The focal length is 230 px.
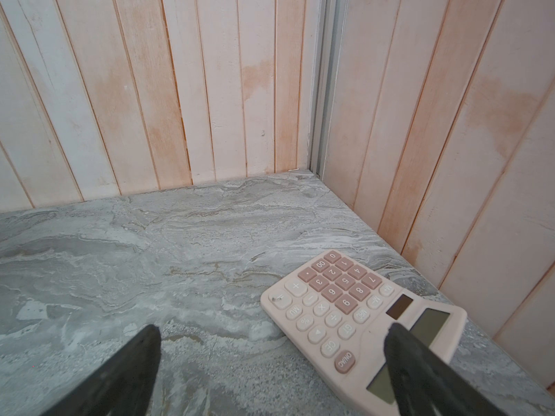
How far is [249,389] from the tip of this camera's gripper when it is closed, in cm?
12.9

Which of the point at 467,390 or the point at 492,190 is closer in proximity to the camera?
the point at 467,390

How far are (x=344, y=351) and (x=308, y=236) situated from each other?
0.572 ft

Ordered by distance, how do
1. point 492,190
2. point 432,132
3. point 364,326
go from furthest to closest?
point 432,132, point 492,190, point 364,326

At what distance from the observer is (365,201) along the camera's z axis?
16.24 inches

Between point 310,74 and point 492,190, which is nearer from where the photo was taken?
point 492,190

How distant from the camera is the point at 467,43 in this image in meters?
0.23

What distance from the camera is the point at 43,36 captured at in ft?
1.04

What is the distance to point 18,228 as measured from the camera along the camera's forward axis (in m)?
0.36

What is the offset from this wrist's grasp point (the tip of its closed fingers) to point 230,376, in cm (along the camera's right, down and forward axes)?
(-4.0, 8.2, 10.1)

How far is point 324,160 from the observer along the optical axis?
511 mm

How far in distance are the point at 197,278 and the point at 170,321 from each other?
55mm

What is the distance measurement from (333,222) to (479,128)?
0.691 feet

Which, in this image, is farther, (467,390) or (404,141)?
(404,141)

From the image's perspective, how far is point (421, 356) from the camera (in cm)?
7.5

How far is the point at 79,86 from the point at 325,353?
1.548 feet

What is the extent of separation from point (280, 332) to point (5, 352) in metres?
0.25

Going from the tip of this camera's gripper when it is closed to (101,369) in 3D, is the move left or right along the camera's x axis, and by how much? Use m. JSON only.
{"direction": "left", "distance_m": 0.054}

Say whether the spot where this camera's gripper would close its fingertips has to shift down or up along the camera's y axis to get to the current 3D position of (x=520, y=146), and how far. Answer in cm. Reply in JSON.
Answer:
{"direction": "up", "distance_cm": 10.2}

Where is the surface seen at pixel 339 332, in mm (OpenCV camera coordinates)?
(54, 102, 205)

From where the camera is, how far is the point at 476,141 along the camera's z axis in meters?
0.24

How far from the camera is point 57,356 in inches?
8.22

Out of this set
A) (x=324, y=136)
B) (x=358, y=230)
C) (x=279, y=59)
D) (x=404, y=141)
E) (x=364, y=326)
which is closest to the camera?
(x=364, y=326)

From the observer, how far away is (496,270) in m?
0.24

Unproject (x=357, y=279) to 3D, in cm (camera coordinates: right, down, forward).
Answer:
(8.7, 7.4, 25.7)

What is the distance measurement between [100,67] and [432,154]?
482mm

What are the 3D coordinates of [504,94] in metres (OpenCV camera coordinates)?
(0.209, -0.098, 0.213)
